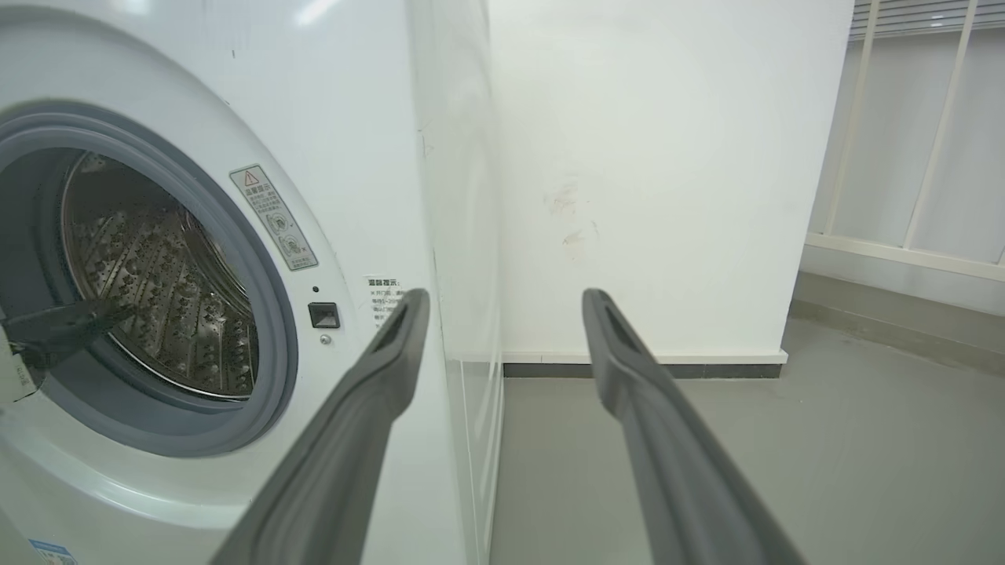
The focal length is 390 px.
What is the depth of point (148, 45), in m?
0.231
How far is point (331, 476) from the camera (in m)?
0.061
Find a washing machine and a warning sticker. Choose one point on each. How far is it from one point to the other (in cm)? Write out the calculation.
Washing machine: pixel (246, 140), depth ≈ 26.2 cm
Warning sticker: pixel (253, 183), depth ≈ 27.6 cm
Difference across the image ≈ 2.7 cm
Depth difference = 27.6 − 26.2 = 1.4 cm
Total distance = √(difference across the image² + depth difference²) = √(2.7² + 1.4²) = 3.0 cm
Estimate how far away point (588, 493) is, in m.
0.701
